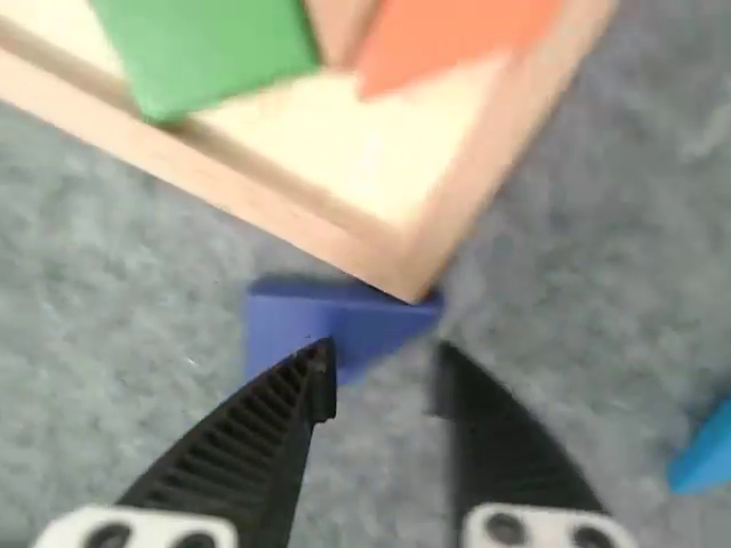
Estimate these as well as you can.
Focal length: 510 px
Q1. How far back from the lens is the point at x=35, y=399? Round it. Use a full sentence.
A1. The point at x=35, y=399 appears at a camera distance of 14 cm.

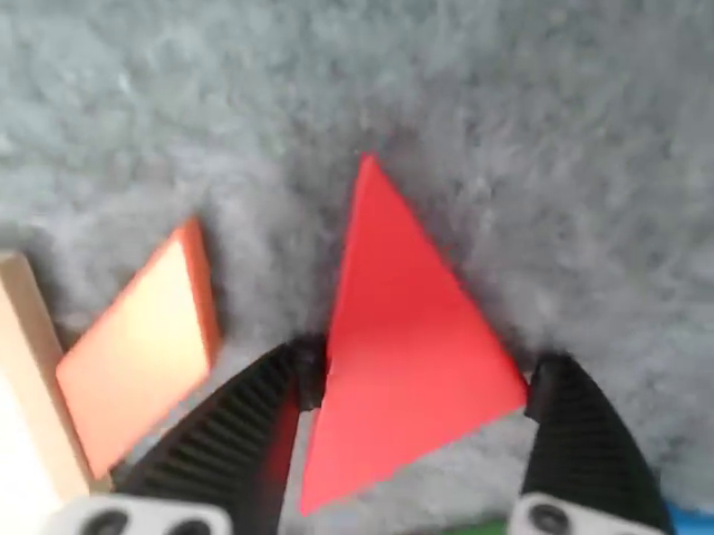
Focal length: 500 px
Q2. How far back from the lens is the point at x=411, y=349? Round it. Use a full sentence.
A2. The point at x=411, y=349 appears at a camera distance of 11 cm.

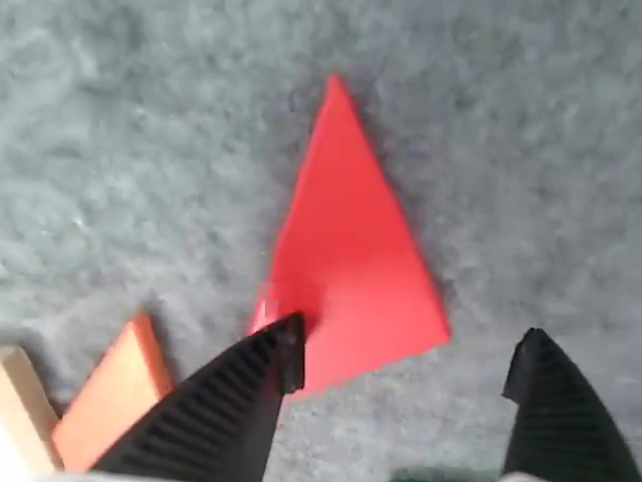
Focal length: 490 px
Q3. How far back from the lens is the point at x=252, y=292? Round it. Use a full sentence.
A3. The point at x=252, y=292 appears at a camera distance of 14 cm.

